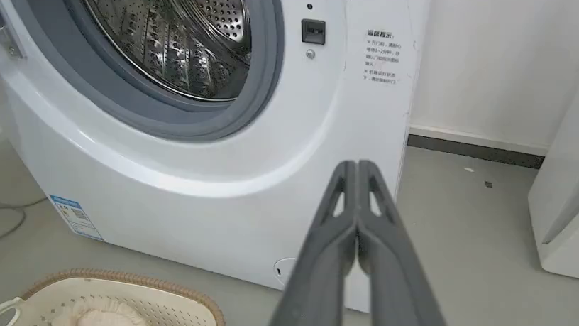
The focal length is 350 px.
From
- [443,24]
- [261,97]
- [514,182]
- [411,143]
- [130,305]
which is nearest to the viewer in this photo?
[261,97]

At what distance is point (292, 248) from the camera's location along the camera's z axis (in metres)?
0.526

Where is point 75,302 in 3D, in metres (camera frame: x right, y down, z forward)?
(-0.284, 0.188, 0.518)

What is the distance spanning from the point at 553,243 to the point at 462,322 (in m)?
0.224

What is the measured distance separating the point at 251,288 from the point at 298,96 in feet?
1.379

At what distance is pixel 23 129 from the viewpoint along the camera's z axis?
1.911ft

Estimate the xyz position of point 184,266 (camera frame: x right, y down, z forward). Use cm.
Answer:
(-19.7, 19.7, 71.0)

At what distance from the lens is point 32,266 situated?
757mm

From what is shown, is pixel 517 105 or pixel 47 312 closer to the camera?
pixel 47 312

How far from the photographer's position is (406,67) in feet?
0.952

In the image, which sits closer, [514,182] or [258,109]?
[258,109]

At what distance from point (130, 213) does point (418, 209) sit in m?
0.577

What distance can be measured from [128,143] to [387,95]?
39.3 cm

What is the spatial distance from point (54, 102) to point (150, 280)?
11.25 inches

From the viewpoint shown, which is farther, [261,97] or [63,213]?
[63,213]

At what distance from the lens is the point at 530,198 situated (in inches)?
27.67

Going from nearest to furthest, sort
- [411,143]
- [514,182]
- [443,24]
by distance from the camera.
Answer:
1. [443,24]
2. [514,182]
3. [411,143]

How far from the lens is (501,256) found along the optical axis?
657mm

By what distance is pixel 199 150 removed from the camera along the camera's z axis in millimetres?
494

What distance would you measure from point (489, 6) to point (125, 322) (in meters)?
0.849

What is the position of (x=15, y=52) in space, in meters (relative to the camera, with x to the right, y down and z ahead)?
(-0.353, -0.144, 0.499)

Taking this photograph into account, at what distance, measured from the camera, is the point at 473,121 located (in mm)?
830

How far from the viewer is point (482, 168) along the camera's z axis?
856 mm
